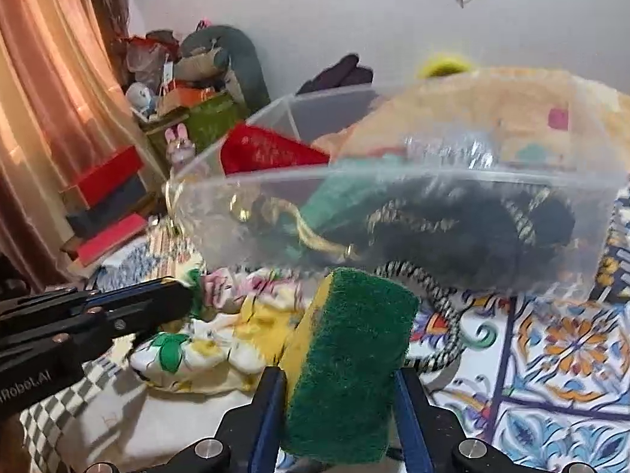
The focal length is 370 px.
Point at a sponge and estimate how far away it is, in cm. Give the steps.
Location: (348, 345)
Edge pixels: (320, 461), (363, 272)
Apparent size = sqrt((363 - 320)^2 + (461 - 272)^2) = 194 px
Actual size: about 6.1 cm
Depth = focal length * actual size / apparent size = 370 * 6.1 / 194 = 11.6 cm
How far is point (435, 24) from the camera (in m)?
1.181
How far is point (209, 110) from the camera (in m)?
1.461
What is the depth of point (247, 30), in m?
1.474
